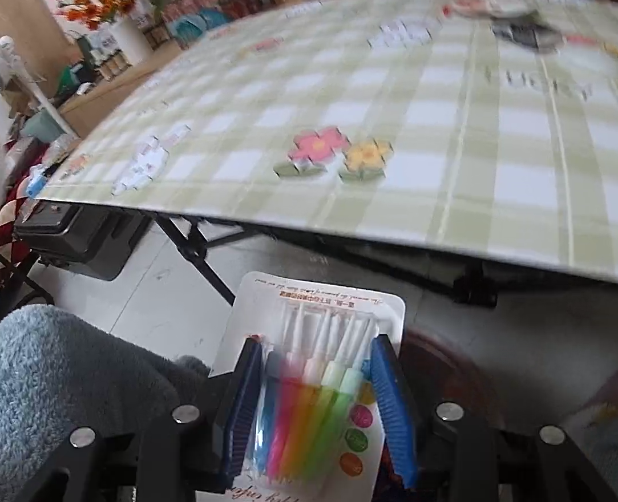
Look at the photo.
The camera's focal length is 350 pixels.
> Tell me the distance from the viewpoint to pixel (184, 105).
A: 40.1 cm
B: 24.5 cm
C: 65.6 cm
D: 14.9 cm
A: 40.1 cm
> Where along the depth axis is pixel (485, 238), counting from the camera?
A: 33.7 cm
B: 73.7 cm
C: 15.4 cm
C: 15.4 cm
> Which is farther from the spot the photo was taken from, pixel (465, 251) or pixel (399, 189)?
A: pixel (399, 189)
B: pixel (465, 251)
A: pixel (399, 189)
